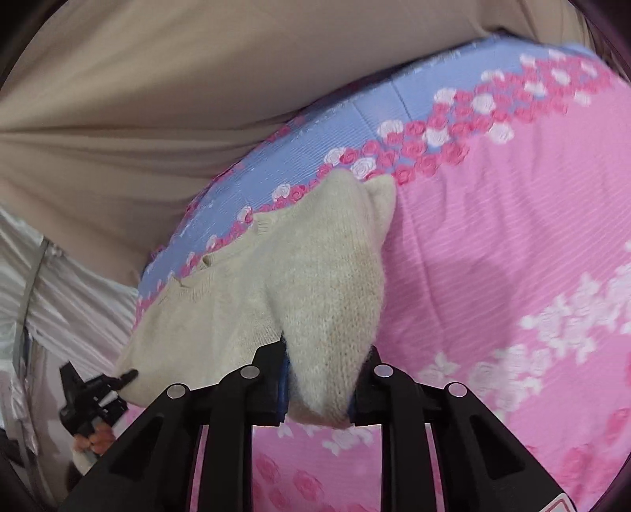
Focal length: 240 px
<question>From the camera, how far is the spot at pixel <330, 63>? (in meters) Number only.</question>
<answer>0.323</answer>
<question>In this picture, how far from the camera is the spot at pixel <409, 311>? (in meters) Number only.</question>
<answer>0.182</answer>
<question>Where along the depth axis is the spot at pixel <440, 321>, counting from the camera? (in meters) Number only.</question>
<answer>0.165</answer>
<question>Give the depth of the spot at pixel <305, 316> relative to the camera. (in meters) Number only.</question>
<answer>0.099</answer>
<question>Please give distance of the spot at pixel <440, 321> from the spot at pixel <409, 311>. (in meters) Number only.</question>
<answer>0.027</answer>
